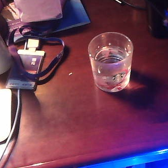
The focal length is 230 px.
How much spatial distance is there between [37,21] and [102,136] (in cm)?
31.5

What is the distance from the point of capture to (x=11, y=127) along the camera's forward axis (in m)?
0.424

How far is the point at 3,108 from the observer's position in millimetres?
446

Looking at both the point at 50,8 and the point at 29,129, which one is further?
the point at 50,8

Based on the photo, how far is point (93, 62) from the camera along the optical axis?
0.395m

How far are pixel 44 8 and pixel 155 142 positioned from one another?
1.210ft

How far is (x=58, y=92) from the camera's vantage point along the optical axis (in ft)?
1.513

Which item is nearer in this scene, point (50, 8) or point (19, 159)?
point (19, 159)

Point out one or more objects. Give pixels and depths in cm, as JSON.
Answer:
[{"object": "thermos", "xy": [160, 8], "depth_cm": 34.9}, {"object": "lanyard card", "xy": [28, 67], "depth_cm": 50.3}, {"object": "table", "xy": [89, 125], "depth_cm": 41.3}, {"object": "cup", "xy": [110, 62], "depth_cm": 41.2}]

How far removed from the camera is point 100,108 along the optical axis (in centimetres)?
42.8

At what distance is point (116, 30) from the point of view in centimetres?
54.6

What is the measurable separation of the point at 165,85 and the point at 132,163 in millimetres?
161

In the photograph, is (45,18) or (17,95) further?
(45,18)

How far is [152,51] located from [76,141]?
25.5 centimetres

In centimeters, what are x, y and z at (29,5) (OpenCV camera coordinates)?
(-11.9, -17.2, 51.6)

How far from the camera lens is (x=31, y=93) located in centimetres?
46.7

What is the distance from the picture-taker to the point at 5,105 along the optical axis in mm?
448

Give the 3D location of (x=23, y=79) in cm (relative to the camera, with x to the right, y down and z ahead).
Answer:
(-12.3, -0.9, 48.3)
